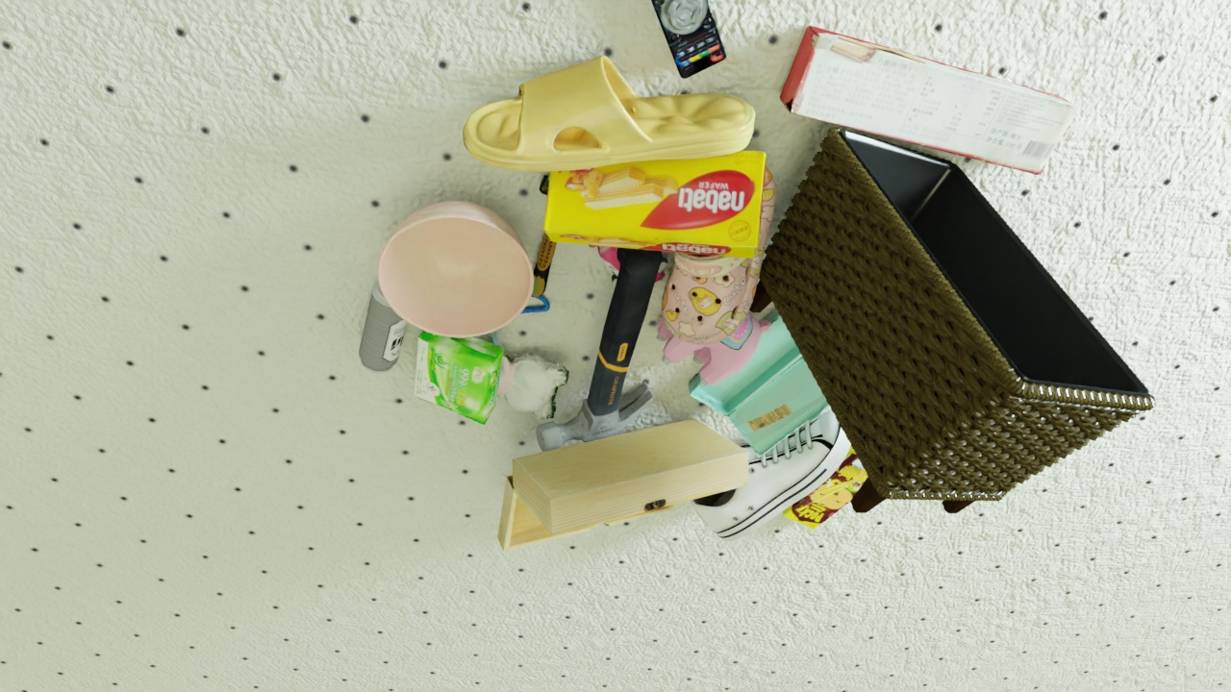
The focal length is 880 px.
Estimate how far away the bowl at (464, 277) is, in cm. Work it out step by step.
Edge pixels: (377, 268), (532, 268)
True size parallel to the image plane ≈ 15.7 cm
Size in pixels = 532 - 377 = 155 px
Depth = focal length * true size / size in pixels = 880 * 15.7 / 155 = 89.1 cm
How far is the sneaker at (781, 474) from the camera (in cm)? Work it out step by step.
Edge pixels: (698, 514), (844, 432)
True size parallel to the image plane ≈ 21.6 cm
Size in pixels = sqrt((844 - 698)^2 + (514 - 432)^2) = 167 px
Depth = focal length * true size / size in pixels = 880 * 21.6 / 167 = 113.8 cm
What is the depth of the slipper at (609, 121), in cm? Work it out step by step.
Edge pixels: (464, 135), (752, 106)
True size parallel to the image plane ≈ 25.7 cm
Size in pixels = sqrt((752 - 464)^2 + (135 - 106)^2) = 289 px
Depth = focal length * true size / size in pixels = 880 * 25.7 / 289 = 78.3 cm
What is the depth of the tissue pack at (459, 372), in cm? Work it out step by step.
Edge pixels: (482, 336), (482, 424)
True size parallel to the image plane ≈ 9.9 cm
Size in pixels = 424 - 336 = 88 px
Depth = focal length * true size / size in pixels = 880 * 9.9 / 88 = 99.0 cm
